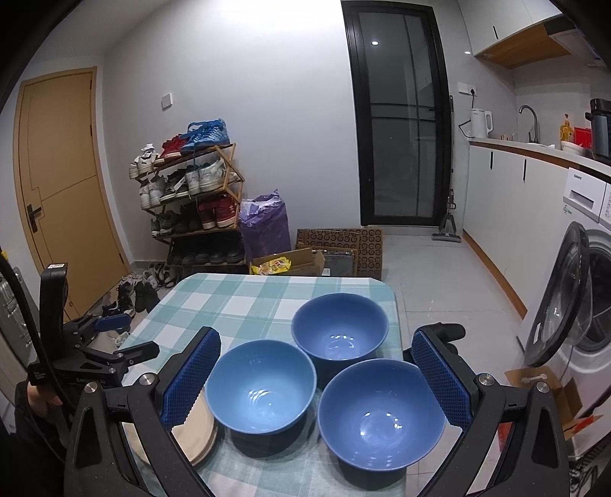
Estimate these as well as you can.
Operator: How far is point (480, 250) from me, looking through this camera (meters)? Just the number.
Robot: 1.48
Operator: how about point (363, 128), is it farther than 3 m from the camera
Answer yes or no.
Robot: no
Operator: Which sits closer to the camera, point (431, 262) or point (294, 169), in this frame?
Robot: point (294, 169)
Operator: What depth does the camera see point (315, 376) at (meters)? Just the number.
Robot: 0.30
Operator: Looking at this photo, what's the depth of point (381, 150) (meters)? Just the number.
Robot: 1.66
